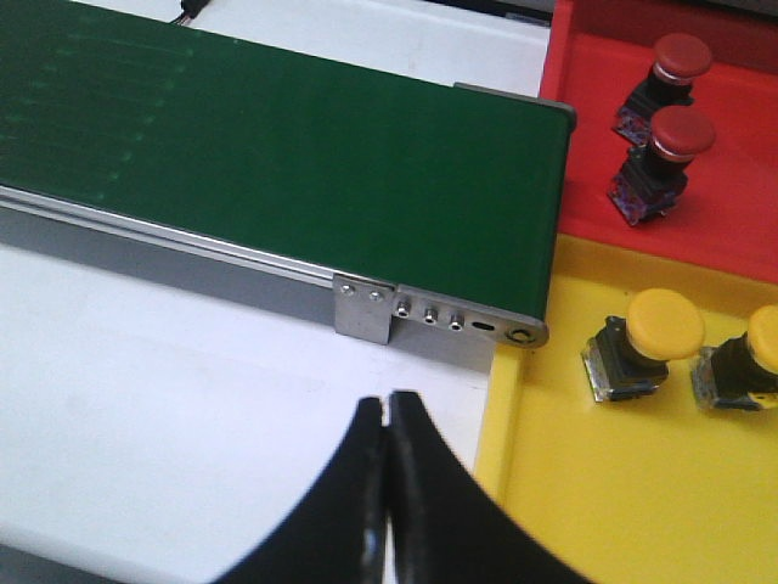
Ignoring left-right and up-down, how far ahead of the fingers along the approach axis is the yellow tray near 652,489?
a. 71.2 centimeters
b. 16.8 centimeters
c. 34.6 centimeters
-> b
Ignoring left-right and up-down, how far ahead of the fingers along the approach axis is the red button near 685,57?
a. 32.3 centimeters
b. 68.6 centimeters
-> a
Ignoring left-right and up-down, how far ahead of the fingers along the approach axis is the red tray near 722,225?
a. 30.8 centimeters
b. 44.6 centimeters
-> a
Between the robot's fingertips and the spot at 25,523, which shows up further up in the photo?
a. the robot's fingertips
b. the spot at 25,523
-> a
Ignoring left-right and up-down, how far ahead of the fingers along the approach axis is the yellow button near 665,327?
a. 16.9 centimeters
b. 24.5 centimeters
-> a
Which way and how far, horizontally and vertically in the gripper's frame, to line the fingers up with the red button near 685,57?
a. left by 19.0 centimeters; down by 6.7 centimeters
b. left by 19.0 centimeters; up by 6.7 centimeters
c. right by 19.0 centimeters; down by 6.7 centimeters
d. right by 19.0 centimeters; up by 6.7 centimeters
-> d
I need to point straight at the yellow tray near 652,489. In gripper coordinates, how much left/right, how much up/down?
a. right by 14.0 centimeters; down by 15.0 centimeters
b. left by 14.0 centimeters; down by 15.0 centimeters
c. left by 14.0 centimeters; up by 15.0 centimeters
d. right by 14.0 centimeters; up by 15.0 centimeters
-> a
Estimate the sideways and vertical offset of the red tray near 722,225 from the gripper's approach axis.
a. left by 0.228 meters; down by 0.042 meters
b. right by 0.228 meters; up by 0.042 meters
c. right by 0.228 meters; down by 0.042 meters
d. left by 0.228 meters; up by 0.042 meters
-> c
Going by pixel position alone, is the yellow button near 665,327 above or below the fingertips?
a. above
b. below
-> a
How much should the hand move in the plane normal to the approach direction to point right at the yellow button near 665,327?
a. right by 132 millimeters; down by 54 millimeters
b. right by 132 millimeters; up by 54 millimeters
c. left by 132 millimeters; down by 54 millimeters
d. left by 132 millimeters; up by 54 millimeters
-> a
